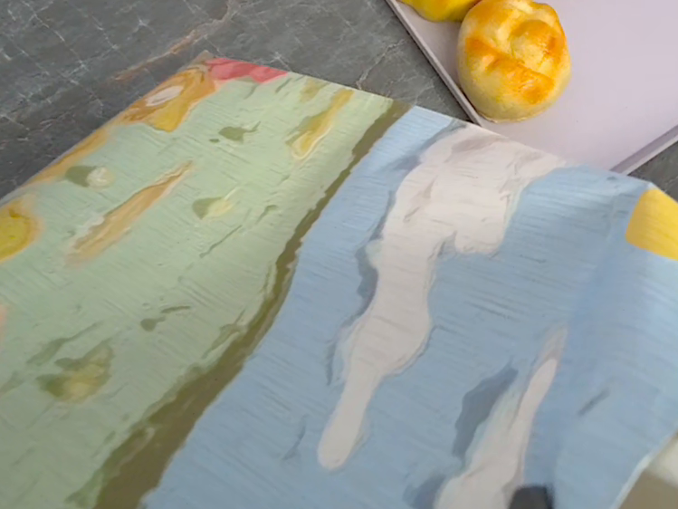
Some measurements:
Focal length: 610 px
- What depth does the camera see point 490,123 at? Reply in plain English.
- Around 38.1 cm.
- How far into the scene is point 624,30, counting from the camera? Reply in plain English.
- Looks like 40.7 cm.
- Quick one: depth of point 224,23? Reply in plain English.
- It's roughly 41.6 cm from the lens.
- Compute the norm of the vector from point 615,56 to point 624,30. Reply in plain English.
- About 2.6 cm.
